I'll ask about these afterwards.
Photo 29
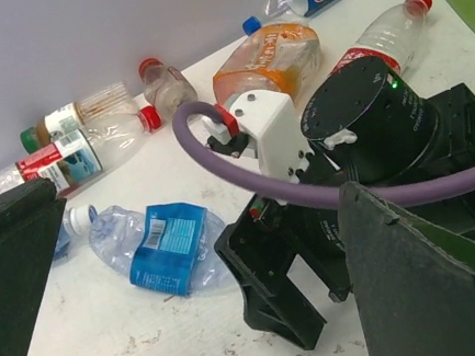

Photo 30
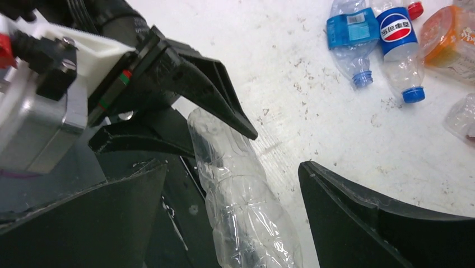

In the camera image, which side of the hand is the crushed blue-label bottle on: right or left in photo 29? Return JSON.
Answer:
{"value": "left"}
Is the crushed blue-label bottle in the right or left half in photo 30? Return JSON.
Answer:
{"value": "right"}
